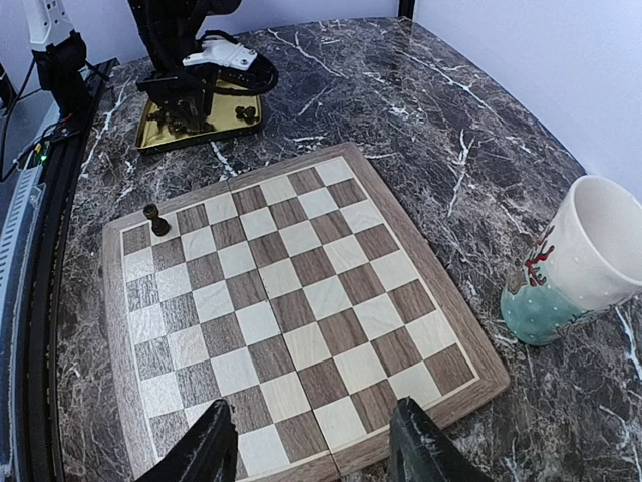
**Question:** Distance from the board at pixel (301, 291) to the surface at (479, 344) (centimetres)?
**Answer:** Approx. 14.7 centimetres.

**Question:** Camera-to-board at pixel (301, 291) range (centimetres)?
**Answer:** Approx. 27.0 centimetres.

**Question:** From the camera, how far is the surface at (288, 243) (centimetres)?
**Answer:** Approx. 29.6 centimetres.

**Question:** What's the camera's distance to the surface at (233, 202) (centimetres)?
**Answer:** Approx. 32.5 centimetres.

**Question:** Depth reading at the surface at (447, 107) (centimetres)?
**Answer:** Approx. 46.4 centimetres.

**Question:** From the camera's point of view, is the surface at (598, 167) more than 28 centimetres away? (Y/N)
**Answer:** Y.

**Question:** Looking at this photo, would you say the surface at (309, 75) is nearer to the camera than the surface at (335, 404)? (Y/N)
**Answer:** N.

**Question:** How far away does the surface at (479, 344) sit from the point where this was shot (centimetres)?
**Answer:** Approx. 23.5 centimetres.

